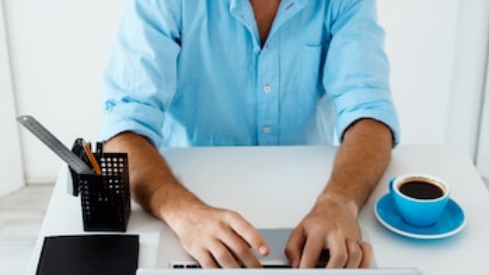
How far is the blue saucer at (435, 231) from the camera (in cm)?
121.5
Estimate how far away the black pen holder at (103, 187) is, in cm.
123.0
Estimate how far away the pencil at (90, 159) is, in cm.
122.5
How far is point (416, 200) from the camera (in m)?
1.211
